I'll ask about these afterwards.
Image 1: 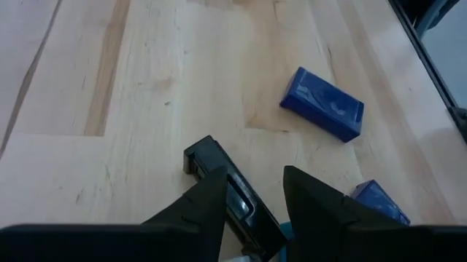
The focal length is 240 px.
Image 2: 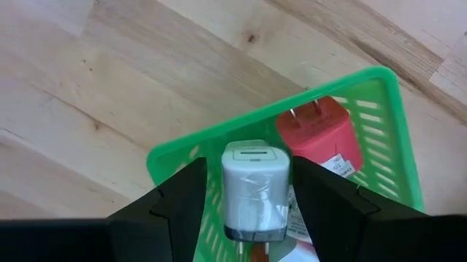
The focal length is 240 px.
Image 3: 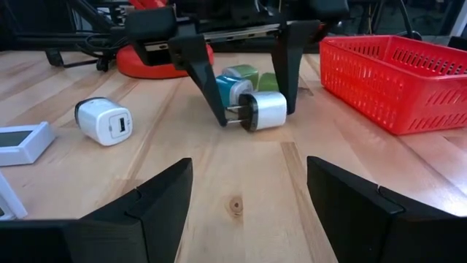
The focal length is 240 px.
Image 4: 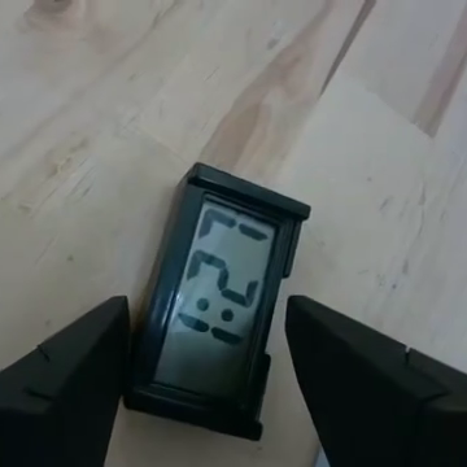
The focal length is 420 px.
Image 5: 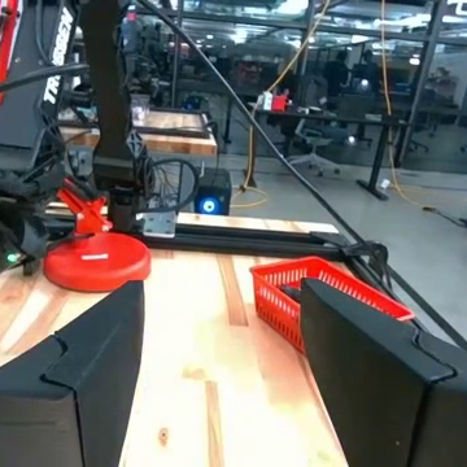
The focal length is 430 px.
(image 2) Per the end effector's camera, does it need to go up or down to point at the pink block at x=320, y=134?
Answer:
up
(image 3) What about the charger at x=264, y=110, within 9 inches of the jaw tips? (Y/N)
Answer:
Y
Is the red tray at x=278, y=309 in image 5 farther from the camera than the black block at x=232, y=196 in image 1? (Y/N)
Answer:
Y
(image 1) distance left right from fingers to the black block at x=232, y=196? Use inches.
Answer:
left: 0.4 inches
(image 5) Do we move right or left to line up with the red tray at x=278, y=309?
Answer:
right
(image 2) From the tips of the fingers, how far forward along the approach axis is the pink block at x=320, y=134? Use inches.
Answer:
0.4 inches
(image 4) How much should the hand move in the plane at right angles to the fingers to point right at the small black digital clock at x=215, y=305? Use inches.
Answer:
right: 0.0 inches, then up: 0.1 inches
